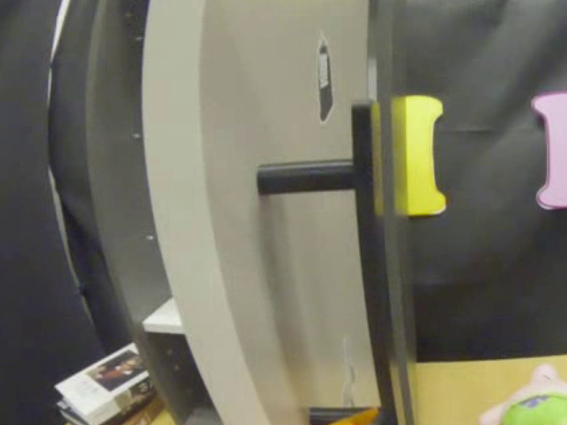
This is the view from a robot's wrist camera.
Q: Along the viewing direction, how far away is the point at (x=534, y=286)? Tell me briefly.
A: Approximately 86.0 cm.
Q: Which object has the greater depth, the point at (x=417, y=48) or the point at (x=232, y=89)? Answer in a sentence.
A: It would be the point at (x=417, y=48).
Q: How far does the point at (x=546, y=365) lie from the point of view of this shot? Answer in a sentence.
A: Its depth is about 65.1 cm.
